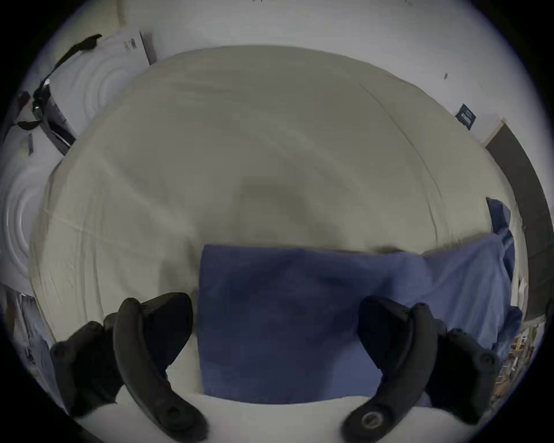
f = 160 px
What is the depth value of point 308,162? 12.7 centimetres.
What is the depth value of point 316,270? 9.1 centimetres.
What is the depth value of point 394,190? 12.2 centimetres.
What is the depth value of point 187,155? 12.8 centimetres.
